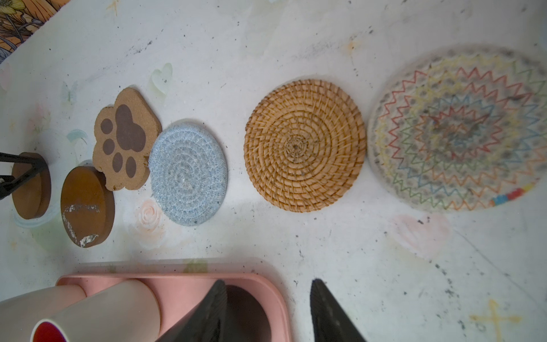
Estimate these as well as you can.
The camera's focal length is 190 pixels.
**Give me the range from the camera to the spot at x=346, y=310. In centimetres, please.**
Roughly 16.3 cm

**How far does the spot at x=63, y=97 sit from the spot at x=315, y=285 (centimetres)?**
Roughly 44.2 cm

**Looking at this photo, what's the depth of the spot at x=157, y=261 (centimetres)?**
Roughly 24.0 cm

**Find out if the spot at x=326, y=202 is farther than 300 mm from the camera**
No

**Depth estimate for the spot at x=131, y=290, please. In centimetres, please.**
Roughly 22.1 cm

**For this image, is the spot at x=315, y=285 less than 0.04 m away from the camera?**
No

